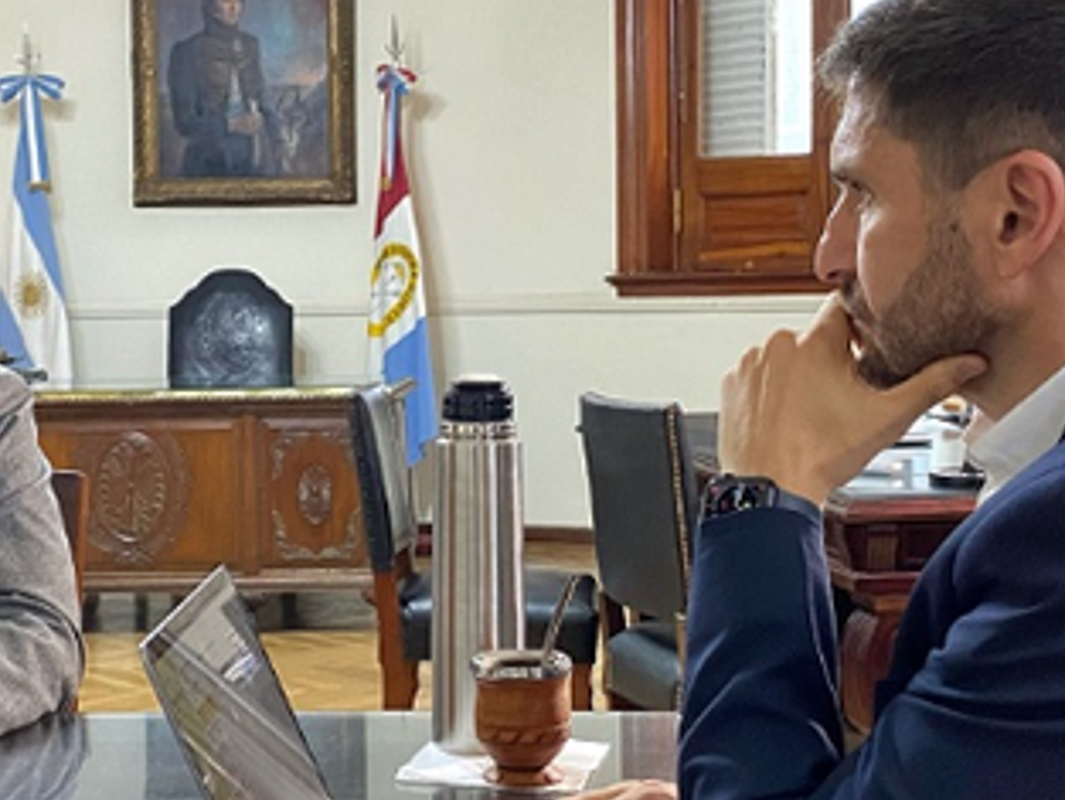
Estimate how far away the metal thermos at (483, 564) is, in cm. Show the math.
Edge pixels: (479, 376), (479, 752)
Real span across the line of sight ≈ 30.1 cm
Span in the image = 752 − 376 = 376 px
Focal length ≈ 2190 px
Distance = focal length × real span / span in the image = 2190 × 30.1 / 376 = 175.3 cm
